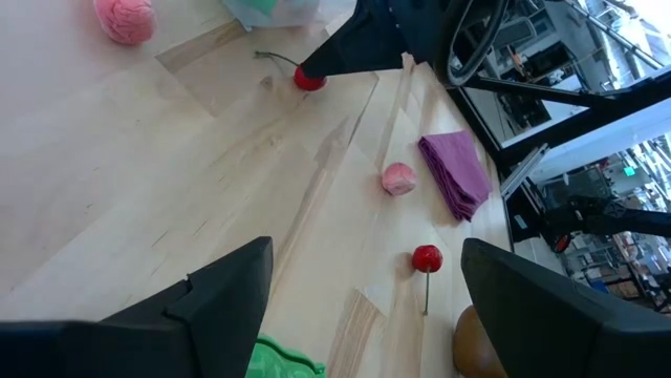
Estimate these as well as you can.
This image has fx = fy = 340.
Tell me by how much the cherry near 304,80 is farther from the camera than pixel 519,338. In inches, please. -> 7.8
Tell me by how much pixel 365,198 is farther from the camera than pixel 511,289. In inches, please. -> 8.1
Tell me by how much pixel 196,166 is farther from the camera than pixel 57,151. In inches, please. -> 1.8
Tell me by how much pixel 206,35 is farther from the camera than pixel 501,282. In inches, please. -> 5.4
